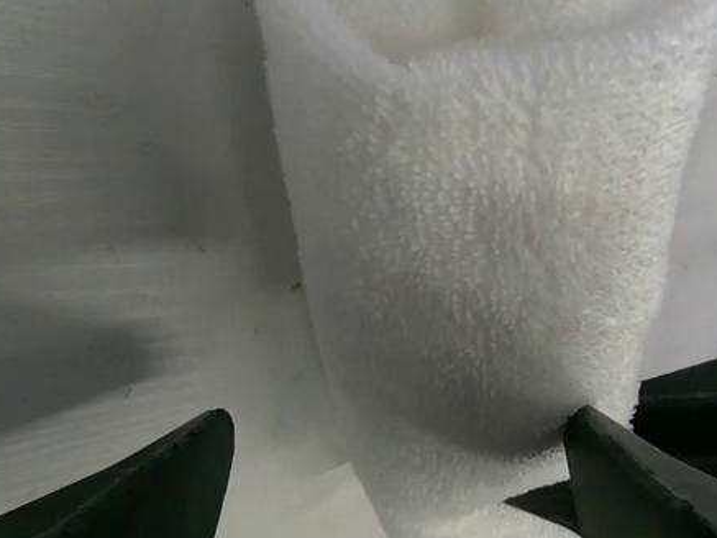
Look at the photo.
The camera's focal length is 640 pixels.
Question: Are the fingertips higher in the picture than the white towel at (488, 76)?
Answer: no

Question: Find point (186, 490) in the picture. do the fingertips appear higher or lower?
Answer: higher

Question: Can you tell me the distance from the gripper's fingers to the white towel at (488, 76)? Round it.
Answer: ~0.08 meters

